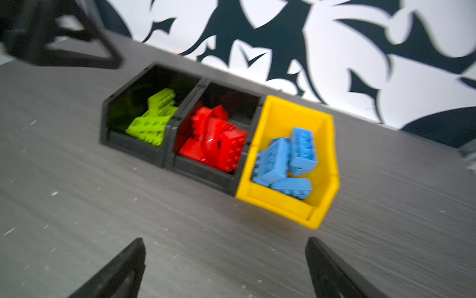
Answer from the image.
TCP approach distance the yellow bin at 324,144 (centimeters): 17.3
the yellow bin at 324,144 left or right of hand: right
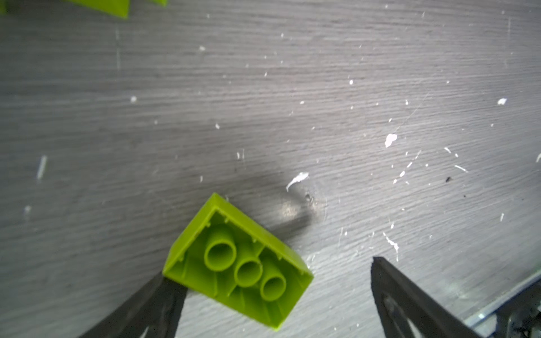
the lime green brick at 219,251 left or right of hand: left
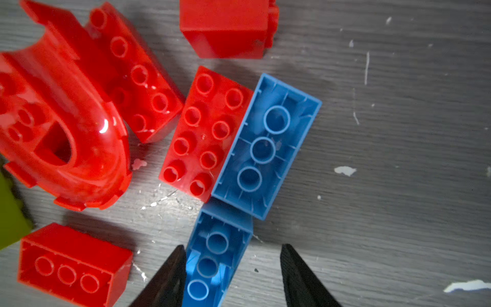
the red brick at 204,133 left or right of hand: left
